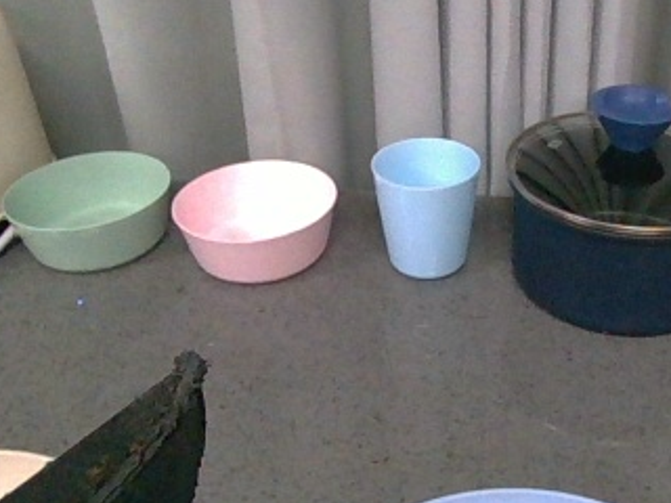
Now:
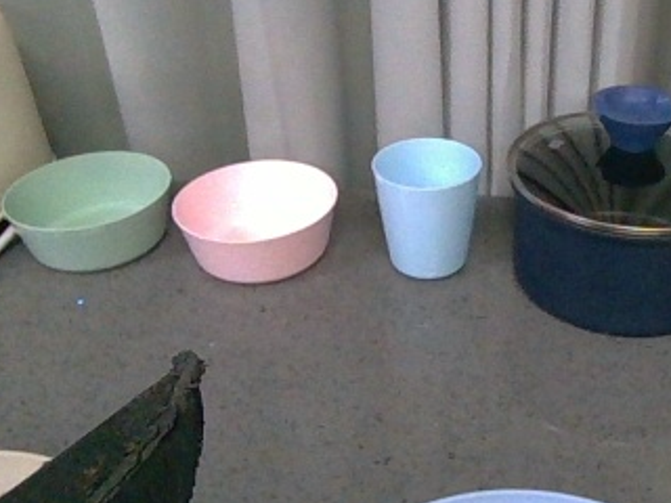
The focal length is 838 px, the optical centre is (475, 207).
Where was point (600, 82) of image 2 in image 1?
[599, 82]
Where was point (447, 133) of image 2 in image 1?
[446, 133]
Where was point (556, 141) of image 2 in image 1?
[555, 141]
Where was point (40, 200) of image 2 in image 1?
[40, 200]
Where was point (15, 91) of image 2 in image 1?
[15, 91]
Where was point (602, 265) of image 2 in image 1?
[601, 264]
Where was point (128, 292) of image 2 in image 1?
[128, 292]
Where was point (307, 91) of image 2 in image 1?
[306, 91]
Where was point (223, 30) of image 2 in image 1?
[222, 30]
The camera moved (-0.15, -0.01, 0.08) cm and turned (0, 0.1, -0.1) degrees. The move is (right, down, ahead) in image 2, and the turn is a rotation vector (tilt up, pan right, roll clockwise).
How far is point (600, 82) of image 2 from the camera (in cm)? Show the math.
Same point in image 1: (599, 82)
Lens distortion: small
Corrected for the turn = (599, 82) rotated by (0, -0.1, 0.1) degrees = (598, 82)
Shift in x = 598 - 600 = -2 px, too small to triangulate
Depth by eye ≈ 64.6 cm
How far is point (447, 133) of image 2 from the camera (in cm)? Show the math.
Same point in image 1: (446, 133)
Lens distortion: small
Corrected for the turn = (446, 133) rotated by (0, -0.1, 0.1) degrees = (445, 133)
Shift in x = 445 - 447 = -2 px, too small to triangulate
Depth by eye ≈ 68.7 cm
